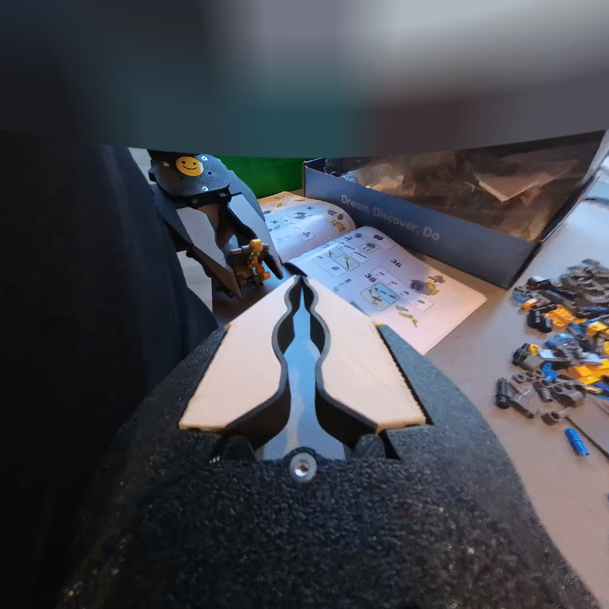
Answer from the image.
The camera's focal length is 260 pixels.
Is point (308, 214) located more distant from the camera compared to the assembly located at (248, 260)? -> yes
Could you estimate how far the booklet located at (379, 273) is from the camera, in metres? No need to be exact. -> 0.28 metres or so.
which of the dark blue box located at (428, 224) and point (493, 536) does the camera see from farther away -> The dark blue box located at (428, 224) sits farther back.
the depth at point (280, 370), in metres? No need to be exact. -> It's roughly 0.08 metres from the lens.
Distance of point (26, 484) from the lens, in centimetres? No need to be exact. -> Estimated at 9 centimetres.
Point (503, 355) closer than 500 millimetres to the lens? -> yes
